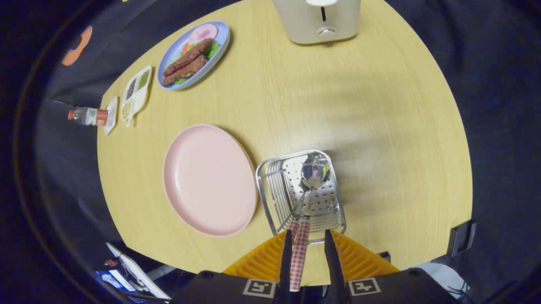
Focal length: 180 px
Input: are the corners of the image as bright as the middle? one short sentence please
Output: no, the corners are much darker than the middle.
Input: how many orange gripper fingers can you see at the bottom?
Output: two of them
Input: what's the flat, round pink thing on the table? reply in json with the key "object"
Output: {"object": "plate"}
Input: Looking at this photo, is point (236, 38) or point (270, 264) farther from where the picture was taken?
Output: Looks like point (236, 38).
